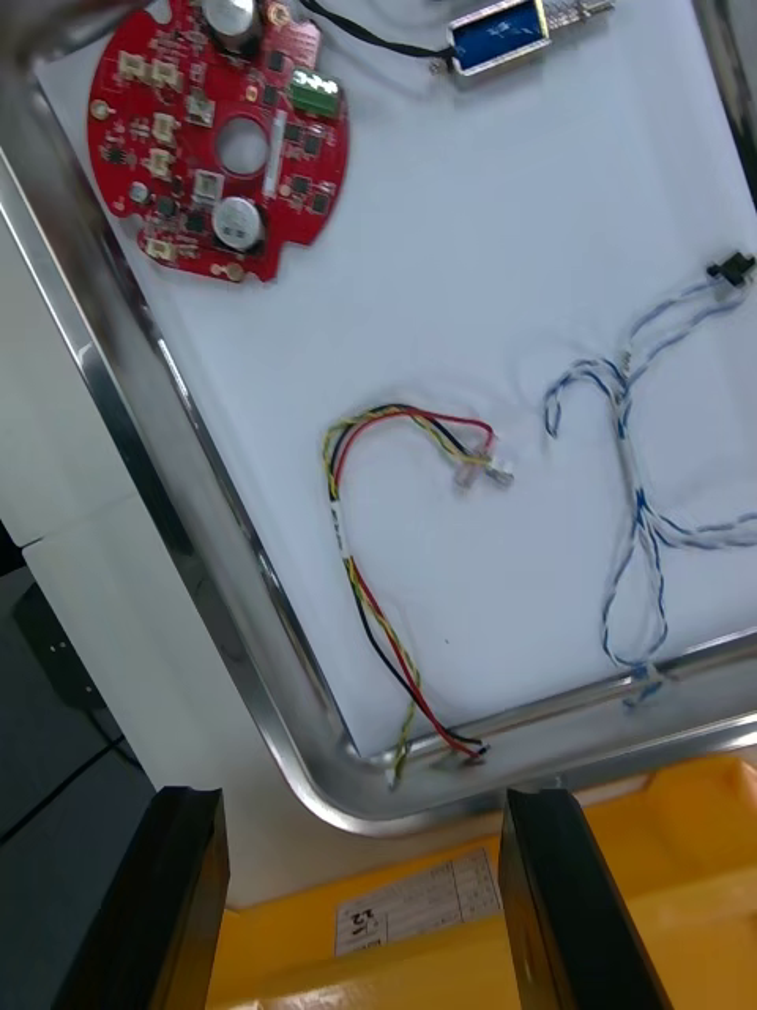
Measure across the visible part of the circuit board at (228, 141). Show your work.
Real span ≈ 9.0 cm
Edges: (89, 141), (347, 141)
Span in the image = 347 − 89 = 258 px
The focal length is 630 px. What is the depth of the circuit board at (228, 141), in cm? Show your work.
Distance = focal length × real span ÷ span in the image = 630 × 9.0 ÷ 258 = 22.0 cm
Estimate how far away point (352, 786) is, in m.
0.257
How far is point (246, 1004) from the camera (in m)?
0.233
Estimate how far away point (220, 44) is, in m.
0.204
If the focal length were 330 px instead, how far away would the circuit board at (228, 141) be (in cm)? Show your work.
Distance = focal length × real span ÷ span in the image = 330 × 9.0 ÷ 258 = 11.5 cm
